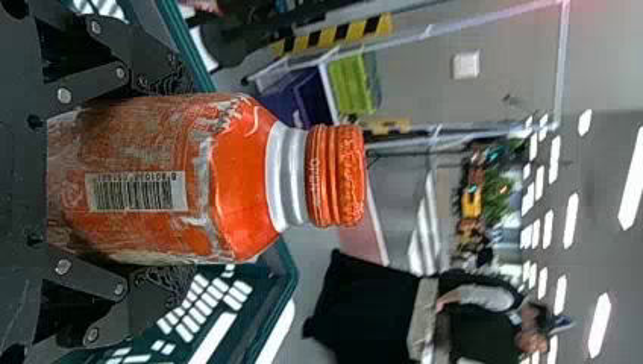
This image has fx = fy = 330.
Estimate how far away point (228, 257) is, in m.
0.131
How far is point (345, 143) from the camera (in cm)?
13.3
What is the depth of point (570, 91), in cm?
169.9
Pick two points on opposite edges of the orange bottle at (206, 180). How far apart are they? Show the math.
True size: about 6.9 cm
Endpoints: (204, 94), (208, 261)
Size in pixels = sqrt((208 - 204)^2 + (261 - 94)^2) = 167 px
